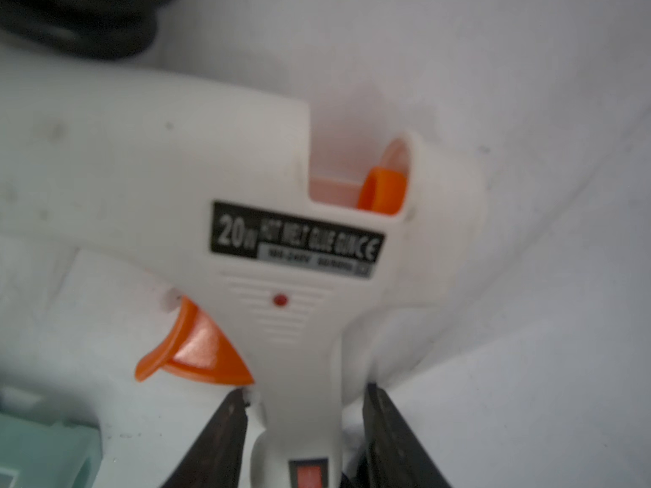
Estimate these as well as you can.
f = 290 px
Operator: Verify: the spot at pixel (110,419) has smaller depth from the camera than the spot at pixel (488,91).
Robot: No
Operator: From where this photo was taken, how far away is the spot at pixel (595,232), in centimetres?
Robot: About 7.7 cm
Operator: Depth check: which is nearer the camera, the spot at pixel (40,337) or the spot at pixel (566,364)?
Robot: The spot at pixel (40,337)
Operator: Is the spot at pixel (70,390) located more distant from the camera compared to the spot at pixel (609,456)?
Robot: No
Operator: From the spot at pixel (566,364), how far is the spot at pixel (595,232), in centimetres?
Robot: About 4.7 cm
